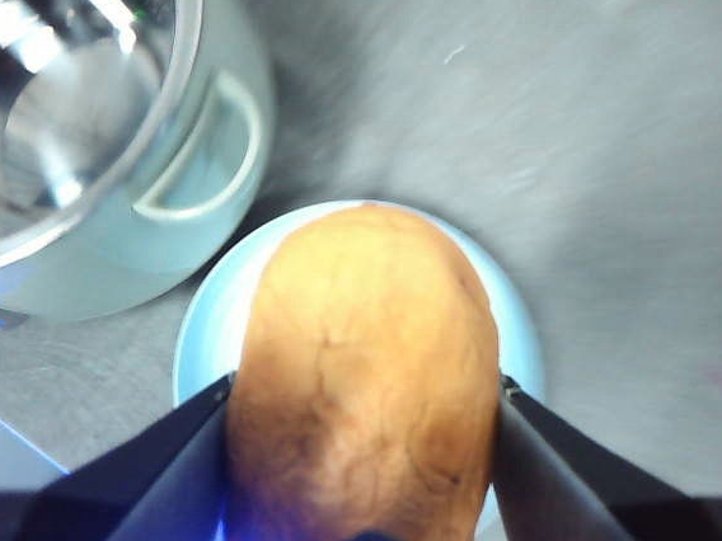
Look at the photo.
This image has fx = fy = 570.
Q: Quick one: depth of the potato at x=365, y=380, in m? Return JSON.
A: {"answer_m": 0.094}
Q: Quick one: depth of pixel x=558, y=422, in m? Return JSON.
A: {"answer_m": 0.105}
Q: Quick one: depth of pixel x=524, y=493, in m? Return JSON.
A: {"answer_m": 0.101}
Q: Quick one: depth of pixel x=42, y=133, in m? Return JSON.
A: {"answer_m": 0.372}
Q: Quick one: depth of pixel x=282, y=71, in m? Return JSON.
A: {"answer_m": 0.377}
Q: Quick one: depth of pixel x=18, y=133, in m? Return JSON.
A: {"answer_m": 0.373}
